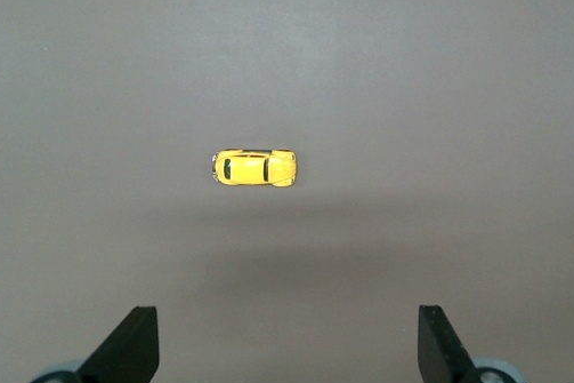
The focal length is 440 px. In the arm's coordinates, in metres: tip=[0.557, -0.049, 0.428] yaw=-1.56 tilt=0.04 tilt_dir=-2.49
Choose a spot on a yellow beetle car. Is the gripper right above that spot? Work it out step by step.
Yellow beetle car: pixel (236, 166)
Going straight down, the gripper lands at: (302, 155)
Offset right in the image ≈ -0.084 m
Offset up in the image ≈ -0.007 m
Image right, in the arm's axes = (cos(yaw), sin(yaw)) = (cos(-1.56), sin(-1.56)) = (0.011, -1.000)
Image up, in the arm's axes = (-sin(yaw), cos(yaw)) = (1.000, 0.011)
Move = offset right · image right + offset up · image up = -0.084 · (0.011, -1.000) + (-0.007) · (1.000, 0.011) = (-0.008, 0.084) m
Goal = tip + move = (0.557, -0.049) + (-0.008, 0.084) = (0.549, 0.035) m
Length of the move = √((-0.008)² + 0.084²) = 0.084 m
Lined up (within 0.02 m)? 0.084 ≥ 0.02, so no
